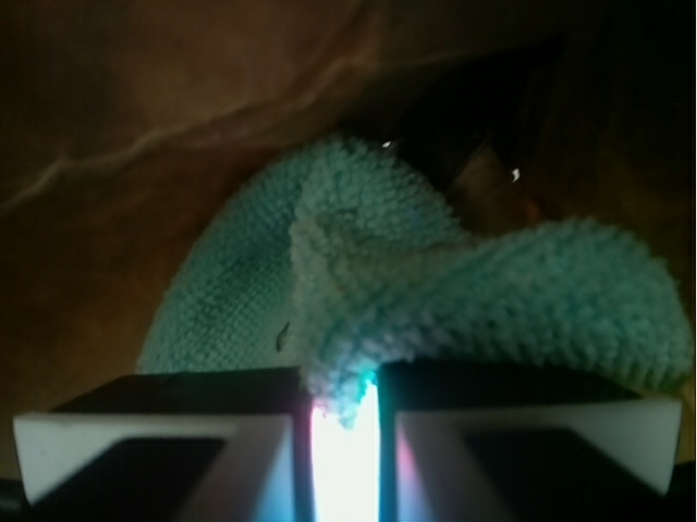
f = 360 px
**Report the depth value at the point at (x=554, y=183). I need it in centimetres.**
around 6.0 centimetres

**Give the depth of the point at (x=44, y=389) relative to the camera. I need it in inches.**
around 3.0 inches

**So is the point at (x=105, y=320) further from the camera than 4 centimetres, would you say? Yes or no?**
yes

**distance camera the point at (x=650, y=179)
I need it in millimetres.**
around 49 millimetres

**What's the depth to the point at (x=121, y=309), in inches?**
around 3.1 inches

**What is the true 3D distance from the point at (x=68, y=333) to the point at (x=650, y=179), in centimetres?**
around 11.0 centimetres

